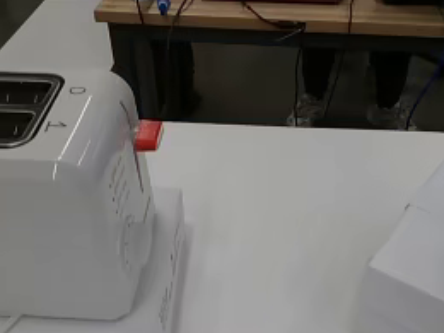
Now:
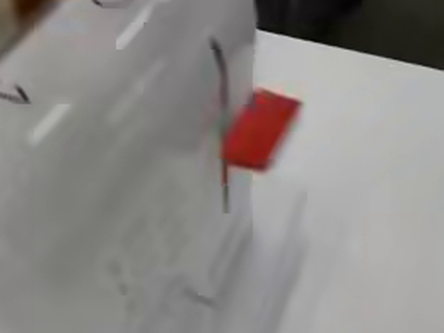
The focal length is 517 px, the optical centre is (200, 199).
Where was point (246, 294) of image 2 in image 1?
[167, 249]
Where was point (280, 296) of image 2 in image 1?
[187, 258]
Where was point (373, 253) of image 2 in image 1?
[233, 227]
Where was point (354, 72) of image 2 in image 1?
[203, 138]
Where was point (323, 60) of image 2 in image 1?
[184, 134]
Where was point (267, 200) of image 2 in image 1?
[168, 202]
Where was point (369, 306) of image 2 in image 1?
[236, 252]
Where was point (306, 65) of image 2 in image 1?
[174, 138]
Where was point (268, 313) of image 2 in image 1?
[182, 268]
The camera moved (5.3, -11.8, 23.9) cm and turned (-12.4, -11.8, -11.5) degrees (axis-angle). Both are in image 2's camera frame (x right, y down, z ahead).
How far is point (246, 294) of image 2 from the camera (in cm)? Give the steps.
In image 1: (167, 249)
Lens distortion: small
Corrected for the turn = (167, 249) rotated by (12.4, 11.8, 11.5) degrees = (276, 140)
Disparity in y = 140 − 294 = -154 px
Pixels from centre = 140 − 199 = -59 px
Depth = (focal length × move down − pixels from centre × move ahead) / disparity = (517 × (-11.8) − (-59) × 23.9) / (-154) = (-6100.6 − (-1410.1)) / (-154) = -4690.5 / (-154) = 30.5 cm
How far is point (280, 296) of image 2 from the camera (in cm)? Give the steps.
In image 1: (187, 258)
Lens distortion: small
Corrected for the turn = (187, 258) rotated by (12.4, 11.8, 11.5) degrees = (294, 153)
Disparity in y = 153 − 296 = -143 px
Pixels from centre = 153 − 199 = -46 px
Depth = (focal length × move down − pixels from centre × move ahead) / disparity = (517 × (-11.8) − (-46) × 23.9) / (-143) = (-6100.6 − (-1099.4)) / (-143) = -5001.2 / (-143) = 35.0 cm
